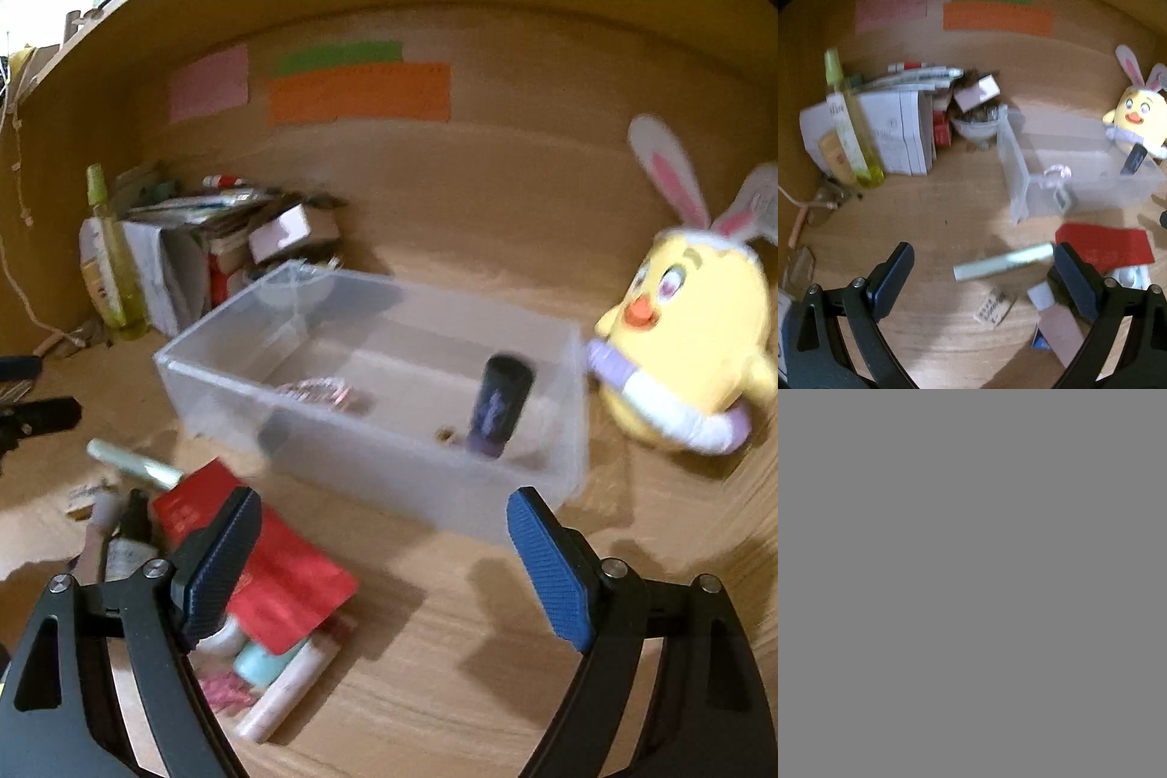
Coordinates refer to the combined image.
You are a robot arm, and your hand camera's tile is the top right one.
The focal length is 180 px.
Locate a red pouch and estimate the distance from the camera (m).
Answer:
[1104,245], 0.158 m

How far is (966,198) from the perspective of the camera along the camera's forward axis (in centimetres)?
24.9

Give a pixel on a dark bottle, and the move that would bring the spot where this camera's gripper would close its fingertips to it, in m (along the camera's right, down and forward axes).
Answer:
(1133, 159), offset (0.239, -0.089, 0.067)

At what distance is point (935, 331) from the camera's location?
139mm

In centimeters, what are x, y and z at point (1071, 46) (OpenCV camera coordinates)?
(19.8, -30.7, 24.4)

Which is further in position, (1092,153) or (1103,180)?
(1092,153)

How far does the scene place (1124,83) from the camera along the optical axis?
280mm

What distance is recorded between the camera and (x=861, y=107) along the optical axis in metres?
0.196

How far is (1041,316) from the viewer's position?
12.8 cm

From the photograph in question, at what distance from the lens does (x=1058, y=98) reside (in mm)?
342

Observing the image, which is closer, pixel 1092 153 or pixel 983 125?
pixel 983 125

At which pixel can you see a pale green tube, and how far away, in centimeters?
[1004, 263], 17.3 centimeters

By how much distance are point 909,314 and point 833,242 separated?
152 mm

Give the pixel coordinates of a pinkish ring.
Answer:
[1056,171]

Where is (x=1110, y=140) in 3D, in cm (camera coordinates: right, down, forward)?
(29.5, -11.7, 30.0)

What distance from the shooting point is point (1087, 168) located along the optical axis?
28.8 cm

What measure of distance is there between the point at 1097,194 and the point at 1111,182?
25mm

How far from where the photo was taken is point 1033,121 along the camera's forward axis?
27.6cm

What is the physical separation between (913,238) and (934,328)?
0.108m

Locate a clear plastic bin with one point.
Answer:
[1143, 191]

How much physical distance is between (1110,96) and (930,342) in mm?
580

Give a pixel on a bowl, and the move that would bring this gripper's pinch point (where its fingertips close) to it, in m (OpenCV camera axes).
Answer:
(977, 127), offset (-0.001, -0.143, 0.156)
